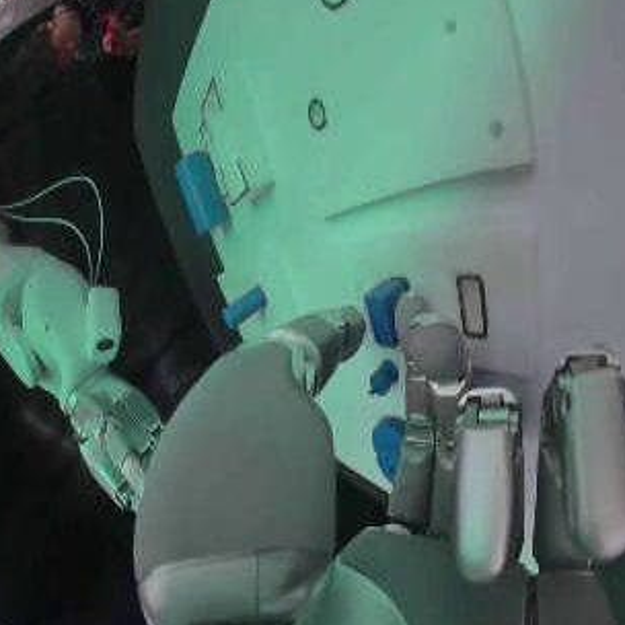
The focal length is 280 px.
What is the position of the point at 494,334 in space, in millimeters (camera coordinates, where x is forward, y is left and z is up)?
(95, -73, -5)

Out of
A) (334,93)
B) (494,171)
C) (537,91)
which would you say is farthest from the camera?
(334,93)

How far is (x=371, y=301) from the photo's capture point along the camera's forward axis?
0.123 m

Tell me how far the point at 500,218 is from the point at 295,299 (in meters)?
0.165

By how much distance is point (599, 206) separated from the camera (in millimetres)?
53

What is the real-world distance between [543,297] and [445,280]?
41 millimetres

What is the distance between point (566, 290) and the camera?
0.069m

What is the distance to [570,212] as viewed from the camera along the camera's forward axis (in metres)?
0.061

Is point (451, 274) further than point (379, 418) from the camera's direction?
No

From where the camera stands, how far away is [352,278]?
0.157 metres

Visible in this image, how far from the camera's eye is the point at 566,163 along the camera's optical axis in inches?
2.27

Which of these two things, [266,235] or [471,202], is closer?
[471,202]

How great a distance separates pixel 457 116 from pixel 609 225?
5.7 cm

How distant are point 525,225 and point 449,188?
31 millimetres

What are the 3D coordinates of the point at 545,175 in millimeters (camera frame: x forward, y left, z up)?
(64, -70, 39)

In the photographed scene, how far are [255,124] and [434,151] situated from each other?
0.130 m

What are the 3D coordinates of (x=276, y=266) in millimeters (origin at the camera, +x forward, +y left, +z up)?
(228, 29, 30)

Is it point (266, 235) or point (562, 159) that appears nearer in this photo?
point (562, 159)

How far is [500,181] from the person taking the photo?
0.255 ft

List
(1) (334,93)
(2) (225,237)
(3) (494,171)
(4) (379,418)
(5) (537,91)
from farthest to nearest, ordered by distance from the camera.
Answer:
(2) (225,237) > (4) (379,418) > (1) (334,93) > (3) (494,171) > (5) (537,91)

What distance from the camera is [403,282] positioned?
122mm

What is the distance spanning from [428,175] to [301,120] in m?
0.078

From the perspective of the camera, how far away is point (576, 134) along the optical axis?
0.052 metres
